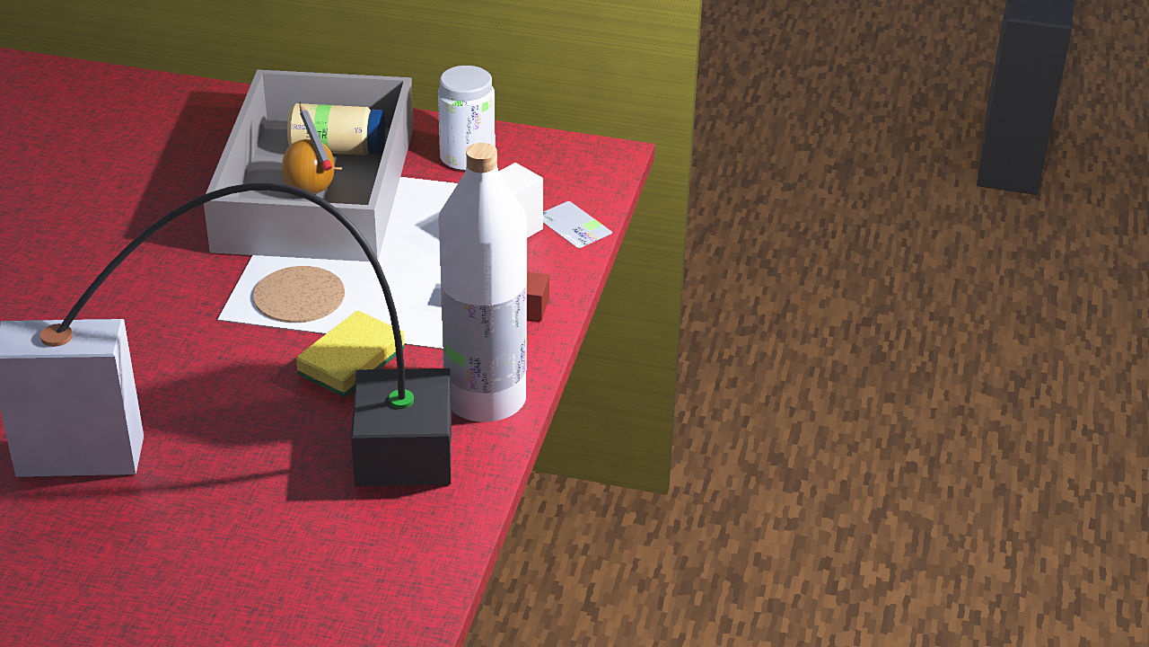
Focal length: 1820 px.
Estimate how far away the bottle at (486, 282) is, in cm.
184.1
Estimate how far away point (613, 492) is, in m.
3.060
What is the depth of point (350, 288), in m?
2.108
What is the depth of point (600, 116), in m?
2.640
